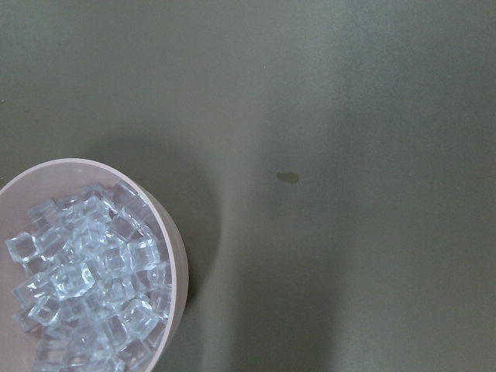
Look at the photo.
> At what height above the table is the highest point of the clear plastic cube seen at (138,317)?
around 5.6 cm
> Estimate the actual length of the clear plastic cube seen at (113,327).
around 2.7 cm
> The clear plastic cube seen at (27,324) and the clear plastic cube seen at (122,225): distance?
around 12.9 cm
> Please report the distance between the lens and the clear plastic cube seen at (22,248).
around 33.8 cm
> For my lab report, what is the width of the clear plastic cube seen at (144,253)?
around 2.4 cm
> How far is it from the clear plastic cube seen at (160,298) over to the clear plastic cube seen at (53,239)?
around 11.7 cm
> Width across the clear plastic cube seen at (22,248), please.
around 2.4 cm
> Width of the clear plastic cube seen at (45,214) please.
around 2.7 cm
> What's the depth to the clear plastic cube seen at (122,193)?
around 32.1 cm
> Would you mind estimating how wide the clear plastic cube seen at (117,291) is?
around 2.6 cm
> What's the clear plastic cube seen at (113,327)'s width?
around 1.9 cm
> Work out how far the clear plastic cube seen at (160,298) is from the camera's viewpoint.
around 30.7 cm
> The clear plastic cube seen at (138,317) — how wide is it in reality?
around 3.0 cm
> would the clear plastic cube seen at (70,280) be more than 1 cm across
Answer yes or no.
yes
